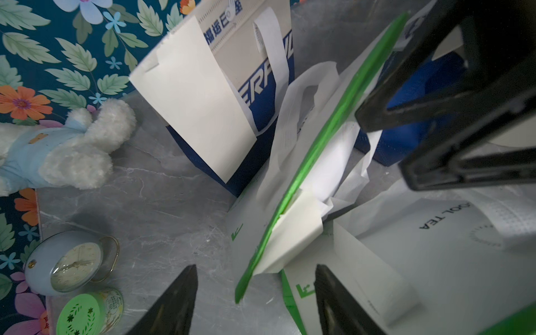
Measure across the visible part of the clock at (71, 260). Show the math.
Actual span ≈ 9.0 cm
Opposite edges: (61, 232), (81, 286)
Span in the image = √((81 - 61)² + (286 - 232)²) = 58 px
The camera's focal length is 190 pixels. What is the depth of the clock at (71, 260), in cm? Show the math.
Depth = focal length × actual span / span in the image = 190 × 9.0 / 58 = 29.5 cm
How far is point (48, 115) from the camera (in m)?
0.438
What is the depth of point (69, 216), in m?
0.388
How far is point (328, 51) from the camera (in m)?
0.474
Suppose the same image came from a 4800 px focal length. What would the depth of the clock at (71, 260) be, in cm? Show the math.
Depth = focal length × actual span / span in the image = 4800 × 9.0 / 58 = 744.8 cm
